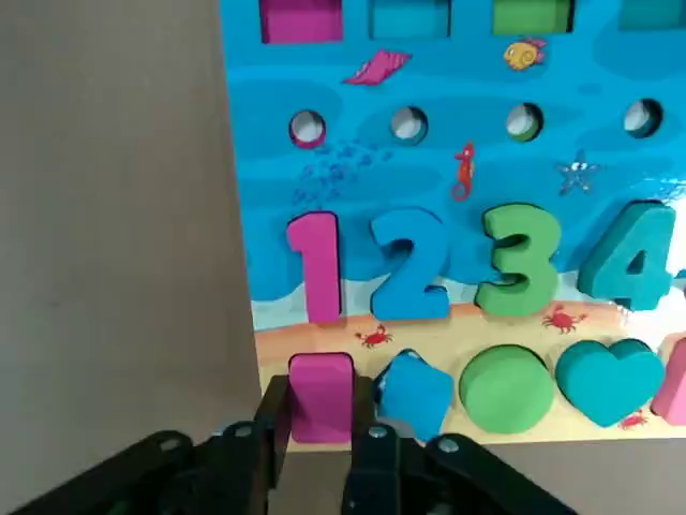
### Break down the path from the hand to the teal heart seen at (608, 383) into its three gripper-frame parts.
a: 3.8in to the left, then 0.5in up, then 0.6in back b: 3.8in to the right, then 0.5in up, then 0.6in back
b

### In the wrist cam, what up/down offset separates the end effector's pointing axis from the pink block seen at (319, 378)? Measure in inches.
0.6in up.

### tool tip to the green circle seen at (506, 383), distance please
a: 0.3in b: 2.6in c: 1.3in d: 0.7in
b

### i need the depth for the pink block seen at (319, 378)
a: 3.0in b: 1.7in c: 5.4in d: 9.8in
c

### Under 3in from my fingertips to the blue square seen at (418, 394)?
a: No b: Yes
b

